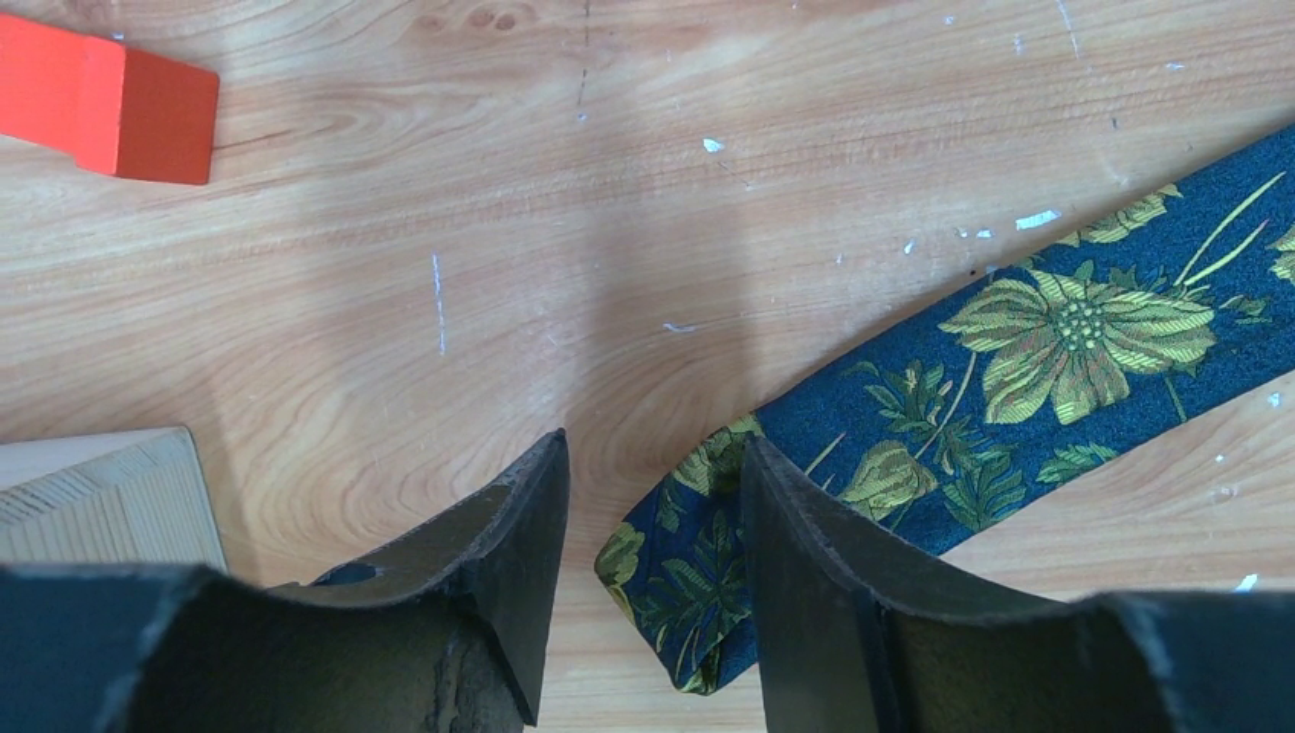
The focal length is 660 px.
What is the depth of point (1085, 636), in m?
0.04
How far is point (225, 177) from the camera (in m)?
0.15
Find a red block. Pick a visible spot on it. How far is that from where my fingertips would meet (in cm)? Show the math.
Where the fingertips would meet: at (653, 450), depth ~ 14.9 cm
Red block: at (107, 100), depth ~ 12.5 cm
Forward = object depth - fingertip depth = 12.5 - 14.9 = -2.4 cm
Right of the fingertips ~ -10.4 cm
Down from the fingertips ~ -7.0 cm
Distance = sqrt(forward**2 + right**2 + down**2) = sqrt((-2.4)**2 + (-10.4)**2 + (-7.0)**2) = 12.8 cm
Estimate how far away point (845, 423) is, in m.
0.14
